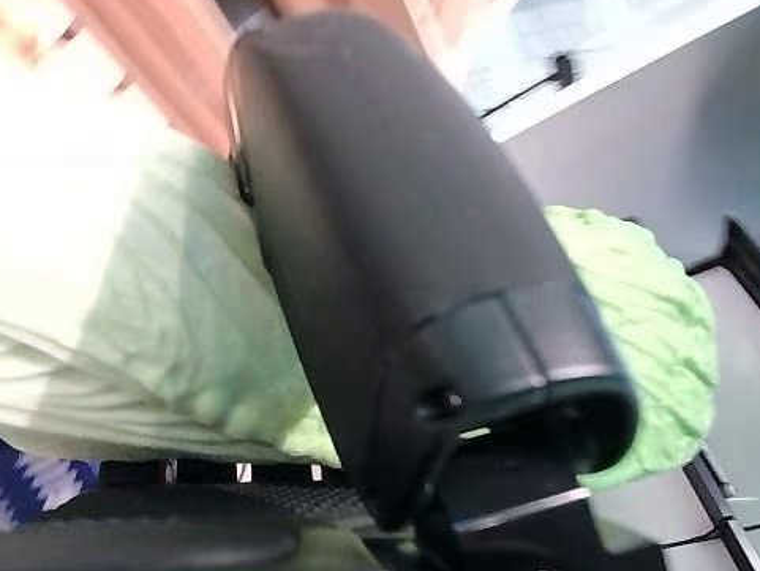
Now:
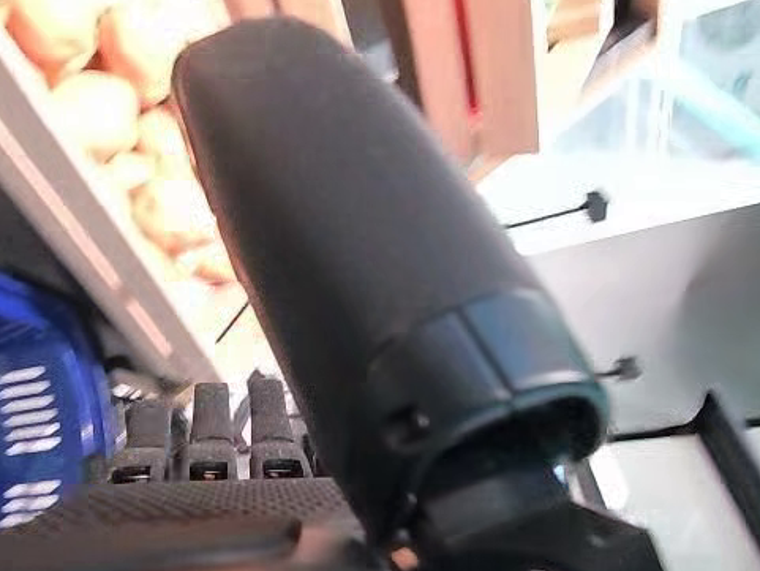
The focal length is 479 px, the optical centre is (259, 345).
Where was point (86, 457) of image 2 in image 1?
hidden
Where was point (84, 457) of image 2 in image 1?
hidden
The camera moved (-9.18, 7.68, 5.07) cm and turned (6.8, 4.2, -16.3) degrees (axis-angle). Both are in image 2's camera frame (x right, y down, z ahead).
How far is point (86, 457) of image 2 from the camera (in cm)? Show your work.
Same point in image 1: hidden, so can't triangulate
Estimated depth ≈ 47.1 cm
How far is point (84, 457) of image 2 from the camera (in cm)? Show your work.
Same point in image 1: hidden, so can't triangulate
Estimated depth ≈ 47.1 cm
